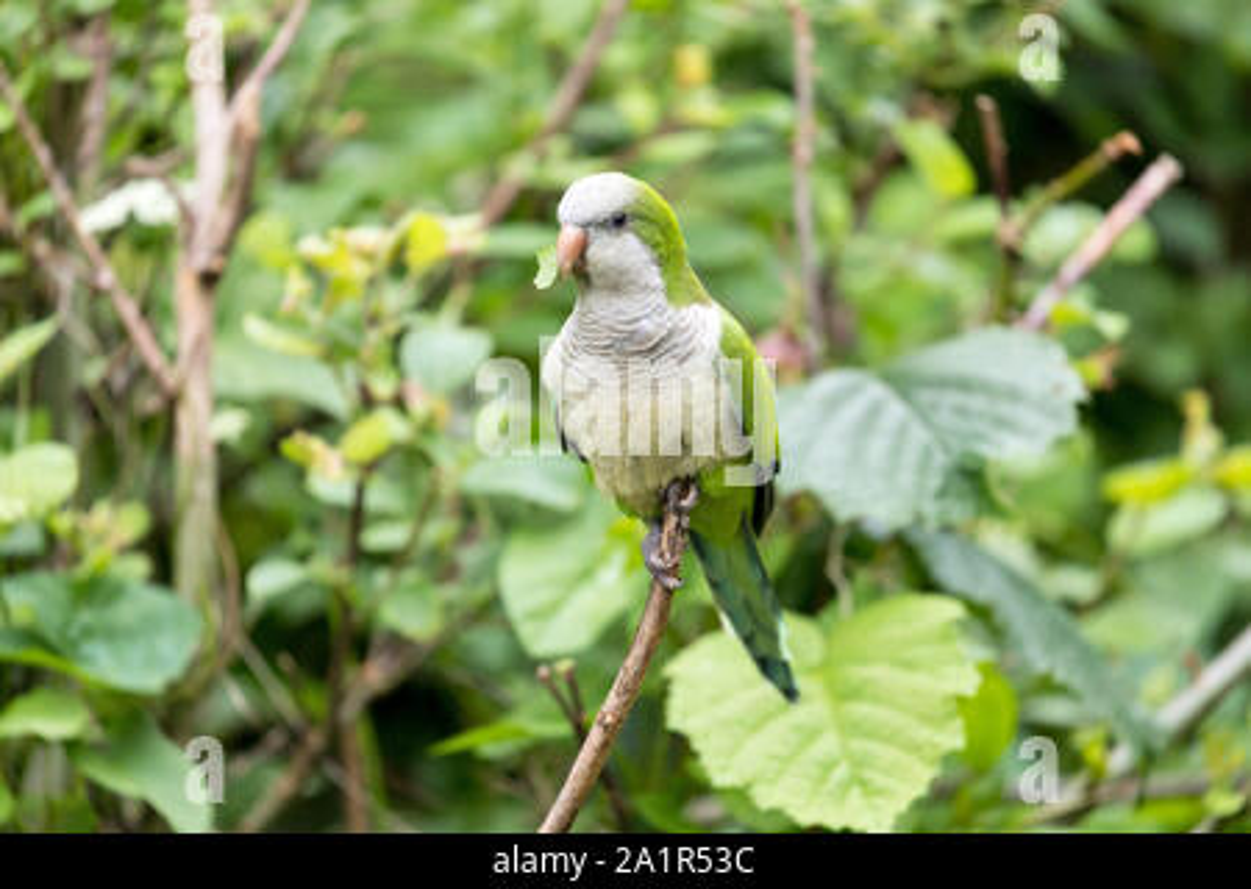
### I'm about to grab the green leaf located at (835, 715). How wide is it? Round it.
15 centimeters.

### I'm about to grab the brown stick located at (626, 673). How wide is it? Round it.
1 centimeter.

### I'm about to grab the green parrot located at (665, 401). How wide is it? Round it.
10 centimeters.

